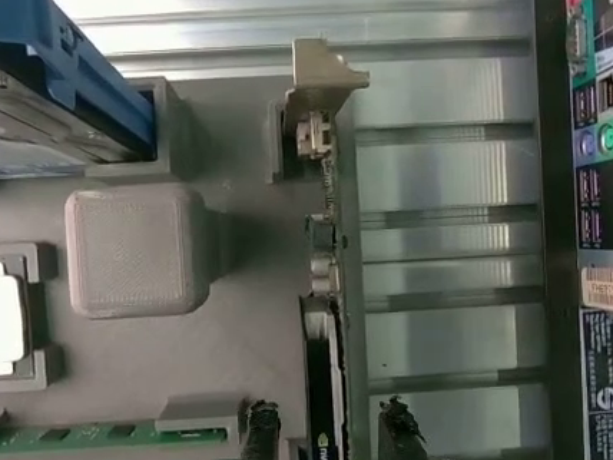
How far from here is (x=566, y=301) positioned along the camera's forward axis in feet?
0.835

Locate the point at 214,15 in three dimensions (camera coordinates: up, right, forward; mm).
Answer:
(101, -43, 269)

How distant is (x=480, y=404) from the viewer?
0.269m

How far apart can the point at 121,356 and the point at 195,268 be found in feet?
0.514

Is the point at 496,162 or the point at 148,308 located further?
the point at 496,162

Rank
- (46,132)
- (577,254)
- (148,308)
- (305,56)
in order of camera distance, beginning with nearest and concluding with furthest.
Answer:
(148,308), (305,56), (46,132), (577,254)

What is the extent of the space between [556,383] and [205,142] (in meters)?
0.196

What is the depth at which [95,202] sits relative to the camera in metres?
0.121

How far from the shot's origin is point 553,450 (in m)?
0.257

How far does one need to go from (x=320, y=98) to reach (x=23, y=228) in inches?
6.68

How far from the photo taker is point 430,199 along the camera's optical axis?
0.888ft

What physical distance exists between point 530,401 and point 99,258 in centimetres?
22.7

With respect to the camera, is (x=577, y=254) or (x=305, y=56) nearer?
(x=305, y=56)

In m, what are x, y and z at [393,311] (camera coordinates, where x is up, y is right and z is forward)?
(-0.039, 0.042, 0.270)

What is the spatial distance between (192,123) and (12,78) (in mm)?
143

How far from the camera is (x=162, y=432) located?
23.9 centimetres

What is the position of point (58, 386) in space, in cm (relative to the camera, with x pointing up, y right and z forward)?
(-7.2, -11.5, 25.6)

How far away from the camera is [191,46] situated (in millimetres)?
269

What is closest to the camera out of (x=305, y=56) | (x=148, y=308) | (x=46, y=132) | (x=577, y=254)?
(x=148, y=308)

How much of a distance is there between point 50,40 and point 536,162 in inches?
8.74

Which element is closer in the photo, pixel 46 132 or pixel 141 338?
pixel 46 132

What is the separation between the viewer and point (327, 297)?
192 millimetres

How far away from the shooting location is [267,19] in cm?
26.9
